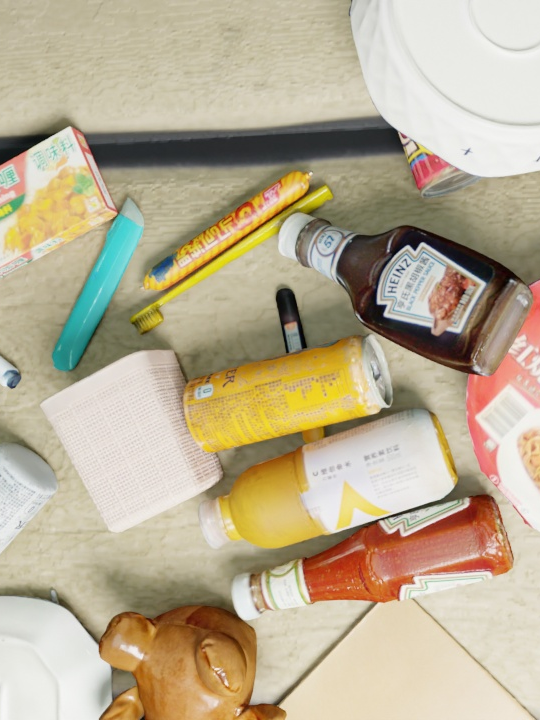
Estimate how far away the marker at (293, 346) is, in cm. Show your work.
Edge pixels: (284, 286), (315, 440)
Actual span across the line of sight ≈ 12.1 cm
Span in pixels = √((315 − 284)² + (440 − 286)²) = 157 px
Focal length ≈ 920 px
Depth = focal length × actual span / span in pixels = 920 × 12.1 / 157 = 70.9 cm
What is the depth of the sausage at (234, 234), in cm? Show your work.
Edge pixels: (145, 289), (310, 174)
Actual span across the line of sight ≈ 15.7 cm
Span in pixels = √((310 − 145)² + (289 − 174)²) = 201 px
Depth = focal length × actual span / span in pixels = 920 × 15.7 / 201 = 71.9 cm
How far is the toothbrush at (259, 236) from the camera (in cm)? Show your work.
Edge pixels: (135, 327), (331, 189)
Actual span across the line of sight ≈ 18.8 cm
Span in pixels = √((331 − 135)² + (327 − 189)²) = 240 px
Depth = focal length × actual span / span in pixels = 920 × 18.8 / 240 = 72.1 cm
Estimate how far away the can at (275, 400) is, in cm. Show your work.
Edge pixels: (184, 418), (389, 367)
Actual span across the line of sight ≈ 15.4 cm
Span in pixels = √((389 − 184)² + (418 − 367)²) = 211 px
Depth = focal length × actual span / span in pixels = 920 × 15.4 / 211 = 67.1 cm
